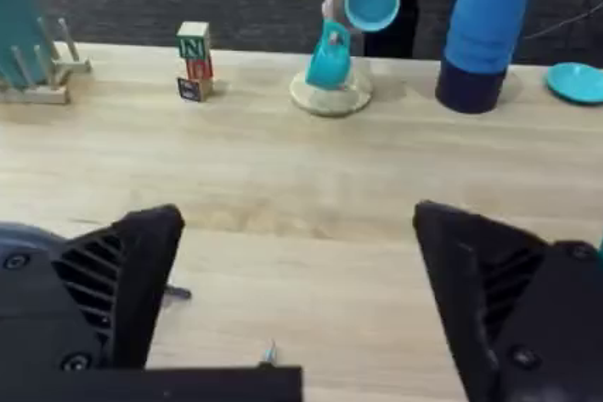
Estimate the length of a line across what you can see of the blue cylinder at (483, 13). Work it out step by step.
Actual size: about 7.2 cm
Edges: (455, 3), (521, 27)
Size in pixels = sqrt((521 - 455)^2 + (27 - 3)^2) = 70 px
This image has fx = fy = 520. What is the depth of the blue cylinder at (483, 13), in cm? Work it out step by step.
Distance from the camera = focal length * actual size / size in pixels = 520 * 7.2 / 70 = 53.5 cm
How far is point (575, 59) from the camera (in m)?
2.265
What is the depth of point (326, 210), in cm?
49.6
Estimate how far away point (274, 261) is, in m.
0.454
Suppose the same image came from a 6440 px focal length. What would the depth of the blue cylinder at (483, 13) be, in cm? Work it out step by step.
Distance from the camera = focal length * actual size / size in pixels = 6440 * 7.2 / 70 = 662.4 cm
